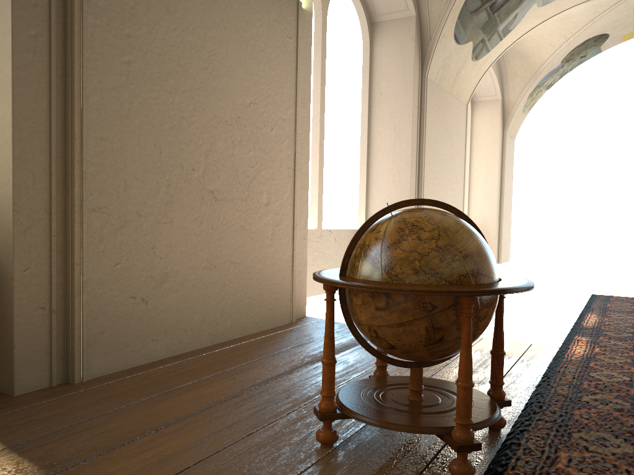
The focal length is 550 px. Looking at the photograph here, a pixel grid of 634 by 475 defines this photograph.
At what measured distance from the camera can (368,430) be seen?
135 inches

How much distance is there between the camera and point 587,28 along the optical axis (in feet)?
49.8

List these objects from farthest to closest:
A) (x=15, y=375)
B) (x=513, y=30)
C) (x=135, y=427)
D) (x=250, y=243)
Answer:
(x=513, y=30), (x=250, y=243), (x=15, y=375), (x=135, y=427)

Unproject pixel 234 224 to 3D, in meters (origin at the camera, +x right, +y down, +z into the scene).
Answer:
(-0.87, -0.26, 5.84)

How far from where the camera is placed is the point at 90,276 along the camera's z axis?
14.1 feet

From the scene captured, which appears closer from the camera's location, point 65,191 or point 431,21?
point 65,191

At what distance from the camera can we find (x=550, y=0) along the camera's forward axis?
1261 centimetres

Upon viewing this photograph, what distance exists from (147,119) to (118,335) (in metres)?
1.86

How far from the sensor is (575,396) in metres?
4.09

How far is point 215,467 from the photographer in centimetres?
287

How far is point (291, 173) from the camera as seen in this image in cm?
677

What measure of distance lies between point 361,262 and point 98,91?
8.72 ft

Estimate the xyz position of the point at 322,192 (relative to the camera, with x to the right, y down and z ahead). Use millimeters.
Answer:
(91, -974, 9466)

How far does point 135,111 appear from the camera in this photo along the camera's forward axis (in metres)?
4.62

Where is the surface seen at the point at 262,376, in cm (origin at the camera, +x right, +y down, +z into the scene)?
(-45, 106, 451)

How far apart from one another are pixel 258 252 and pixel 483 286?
378 centimetres

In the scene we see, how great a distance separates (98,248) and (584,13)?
1496cm

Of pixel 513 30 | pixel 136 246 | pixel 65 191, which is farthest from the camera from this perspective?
pixel 513 30

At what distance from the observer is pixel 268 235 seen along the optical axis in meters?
6.39

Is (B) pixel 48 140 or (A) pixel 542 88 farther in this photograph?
(A) pixel 542 88

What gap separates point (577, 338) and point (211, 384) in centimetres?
425

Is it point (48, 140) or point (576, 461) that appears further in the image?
point (48, 140)

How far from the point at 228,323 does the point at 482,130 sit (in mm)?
14100
